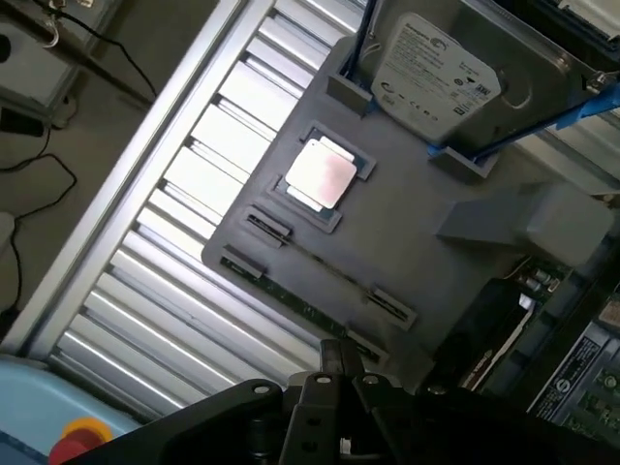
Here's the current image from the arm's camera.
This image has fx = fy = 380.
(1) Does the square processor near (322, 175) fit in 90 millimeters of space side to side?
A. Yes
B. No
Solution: A. Yes
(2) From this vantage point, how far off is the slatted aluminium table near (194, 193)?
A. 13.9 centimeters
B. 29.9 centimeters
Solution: B. 29.9 centimeters
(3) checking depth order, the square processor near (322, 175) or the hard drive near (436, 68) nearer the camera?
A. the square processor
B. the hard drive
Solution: B. the hard drive
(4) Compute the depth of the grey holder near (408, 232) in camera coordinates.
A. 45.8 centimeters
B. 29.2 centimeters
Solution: B. 29.2 centimeters
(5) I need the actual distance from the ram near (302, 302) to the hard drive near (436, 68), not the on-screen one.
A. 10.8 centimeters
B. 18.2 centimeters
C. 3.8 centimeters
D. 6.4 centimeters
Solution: B. 18.2 centimeters
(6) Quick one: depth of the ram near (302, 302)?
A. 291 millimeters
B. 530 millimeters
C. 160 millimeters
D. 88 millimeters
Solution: A. 291 millimeters
